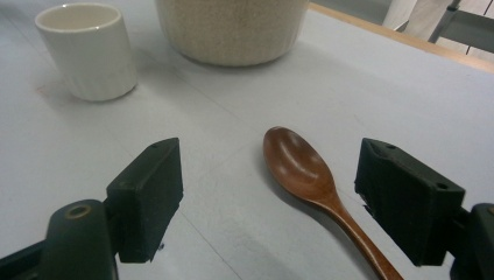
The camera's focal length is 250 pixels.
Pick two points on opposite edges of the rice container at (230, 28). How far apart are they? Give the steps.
Real size: about 14.9 cm
Edge pixels: (164, 33), (298, 33)
Size in pixels = 298 - 164 = 134 px
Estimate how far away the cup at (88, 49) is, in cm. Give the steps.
Real size: about 6.2 cm
Edge pixels: (57, 66), (126, 31)
Size in pixels = sqrt((126 - 57)^2 + (66 - 31)^2) = 77 px
Distance = focal length * real size / size in pixels = 250 * 6.2 / 77 = 20.1 cm
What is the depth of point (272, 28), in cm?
24.8
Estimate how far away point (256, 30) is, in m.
0.244
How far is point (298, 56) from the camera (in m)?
0.322
